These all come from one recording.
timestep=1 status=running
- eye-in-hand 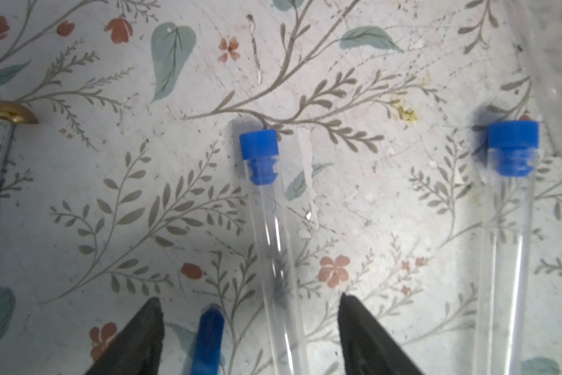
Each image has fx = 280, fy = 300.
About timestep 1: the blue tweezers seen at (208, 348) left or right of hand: Left.
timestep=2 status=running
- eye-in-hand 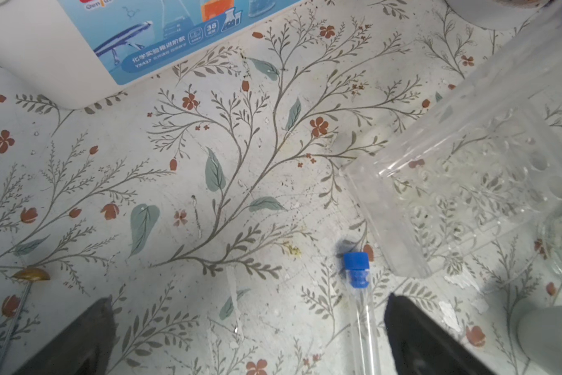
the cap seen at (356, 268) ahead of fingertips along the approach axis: 3 inches.
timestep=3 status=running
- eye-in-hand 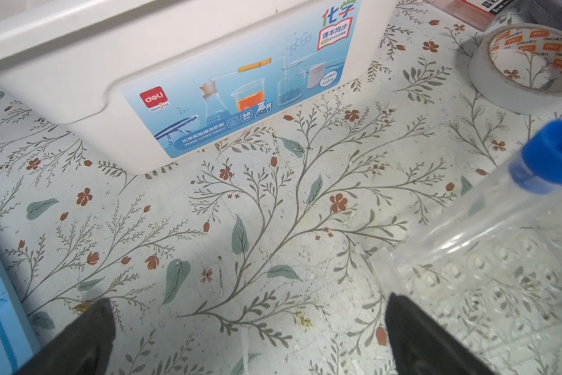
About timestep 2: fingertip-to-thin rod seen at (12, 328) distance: 7 inches.
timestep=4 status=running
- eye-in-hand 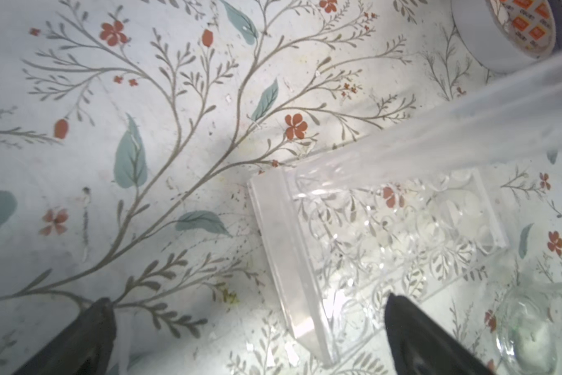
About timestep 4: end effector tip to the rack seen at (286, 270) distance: 2 inches.
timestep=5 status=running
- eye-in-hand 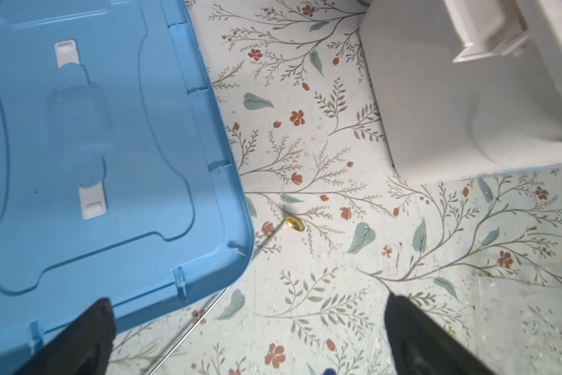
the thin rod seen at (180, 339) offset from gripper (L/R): Left: 2 inches.
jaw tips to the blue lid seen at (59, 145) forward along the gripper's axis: 6 inches.
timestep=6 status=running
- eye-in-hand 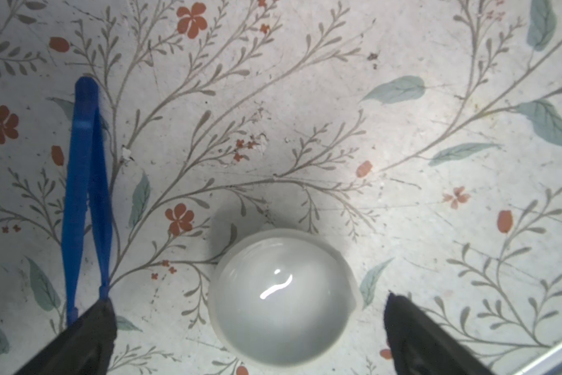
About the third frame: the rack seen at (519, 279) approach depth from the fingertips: 3 inches.
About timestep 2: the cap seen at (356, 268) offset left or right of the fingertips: Right: 3 inches.
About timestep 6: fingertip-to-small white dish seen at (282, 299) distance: 2 inches.
